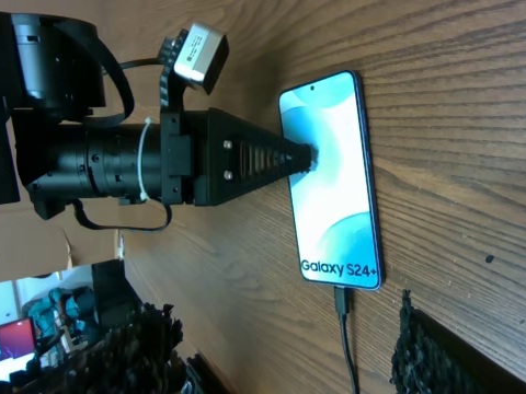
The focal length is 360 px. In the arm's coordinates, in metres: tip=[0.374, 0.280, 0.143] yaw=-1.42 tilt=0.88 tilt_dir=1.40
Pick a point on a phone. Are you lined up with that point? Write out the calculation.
Phone: at (333, 197)
Where the gripper would land if it went straight down: (499, 227)
Gap right in the image ≈ -0.114 m
Gap up in the image ≈ 0.001 m
Image right, in the arm's axes = (cos(yaw), sin(yaw)) = (cos(-1.42), sin(-1.42)) = (0.150, -0.989)
Image up, in the arm's axes = (-sin(yaw), cos(yaw)) = (0.989, 0.150)
Move = gap right × image right + gap up × image up = -0.114 × (0.150, -0.989) + 0.001 × (0.989, 0.150) = (-0.016, 0.113) m
Goal = tip + move = (0.374, 0.280) + (-0.016, 0.113) = (0.358, 0.393) m
Length of the move = √((-0.016)² + 0.113²) = 0.114 m
Lined up (within 0.02 m)? 0.114 ≥ 0.02, so no
